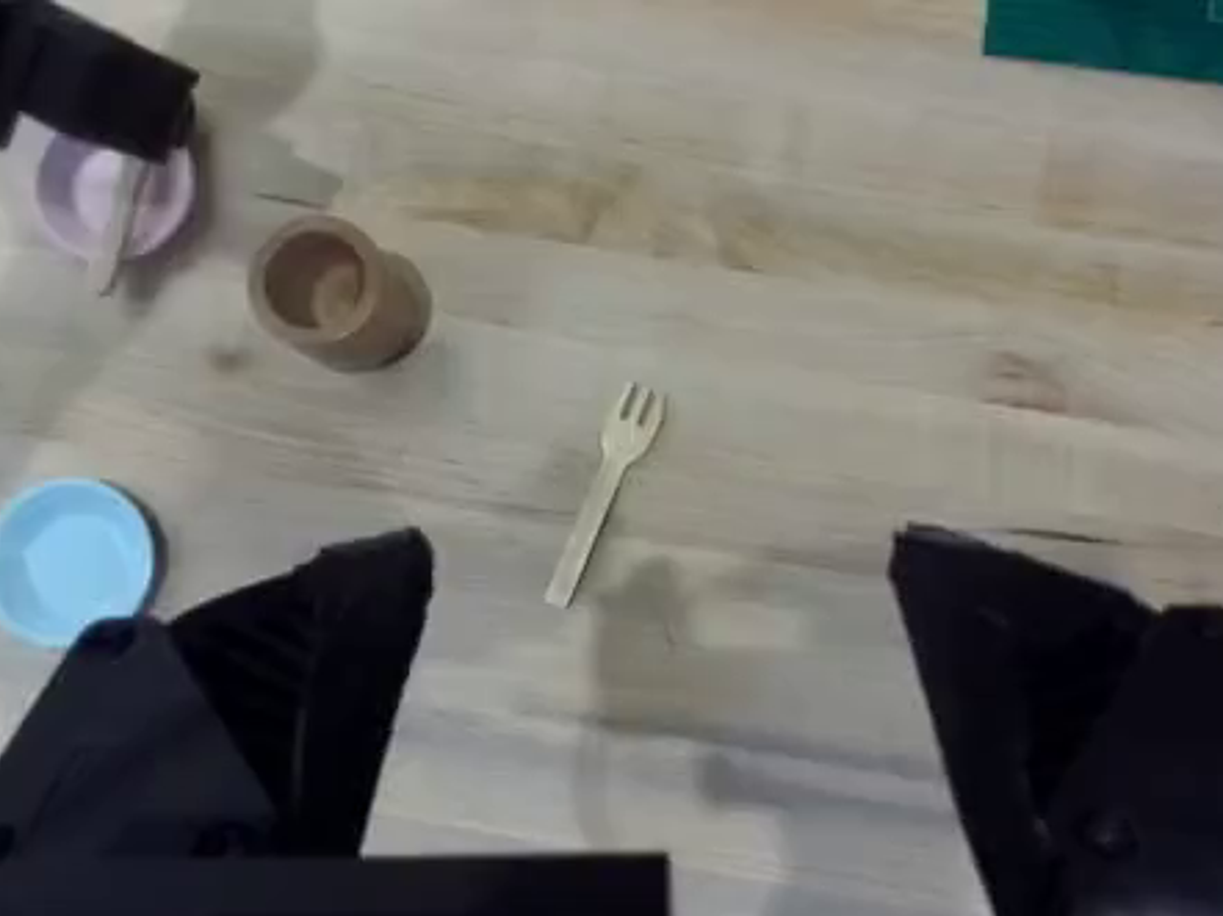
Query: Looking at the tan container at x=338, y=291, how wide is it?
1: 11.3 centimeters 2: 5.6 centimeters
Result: 2
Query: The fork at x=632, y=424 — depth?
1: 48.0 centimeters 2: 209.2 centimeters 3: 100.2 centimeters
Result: 1
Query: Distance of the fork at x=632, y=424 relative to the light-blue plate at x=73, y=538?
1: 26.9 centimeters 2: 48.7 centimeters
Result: 1
